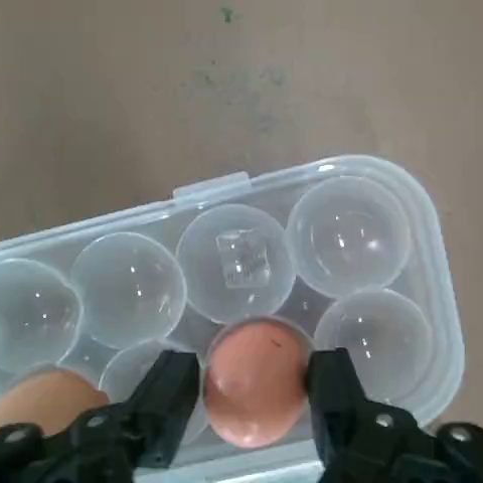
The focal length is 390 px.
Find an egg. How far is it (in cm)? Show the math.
Pixel: (254, 377)
Endpoints: (252, 446), (258, 319)
Apparent span = √((258 − 252)² + (446 − 319)²) = 127 px
Physical span ≈ 4.4 cm
Depth = focal length × physical span / apparent span = 390 × 4.4 / 127 = 13.5 cm
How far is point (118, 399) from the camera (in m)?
0.174
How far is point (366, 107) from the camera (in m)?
0.183
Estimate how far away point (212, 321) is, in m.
0.168
